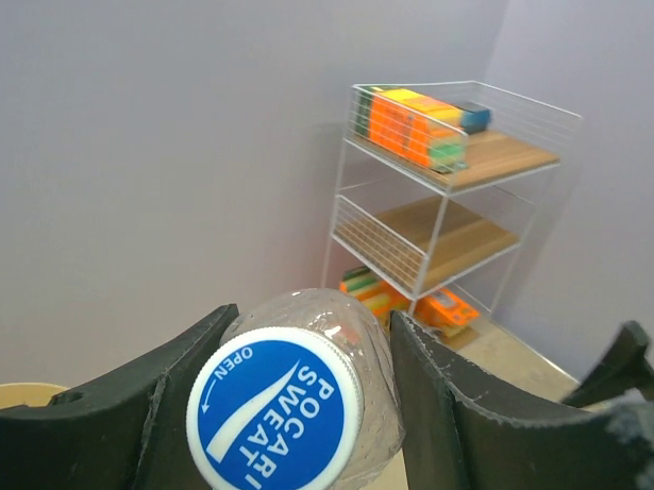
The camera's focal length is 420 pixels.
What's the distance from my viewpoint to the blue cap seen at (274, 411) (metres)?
0.084
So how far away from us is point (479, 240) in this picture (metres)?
0.731
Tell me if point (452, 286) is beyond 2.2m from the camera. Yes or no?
no
